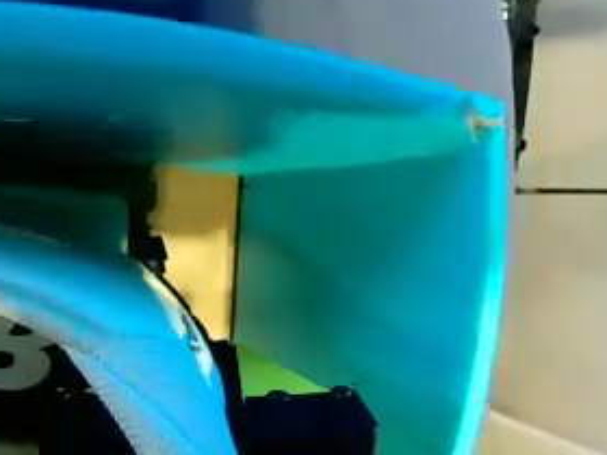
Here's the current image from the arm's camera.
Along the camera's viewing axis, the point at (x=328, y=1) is 9in out.
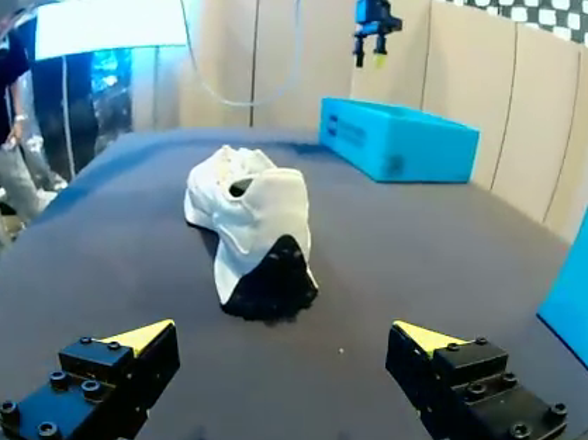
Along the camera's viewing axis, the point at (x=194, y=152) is 27in out.
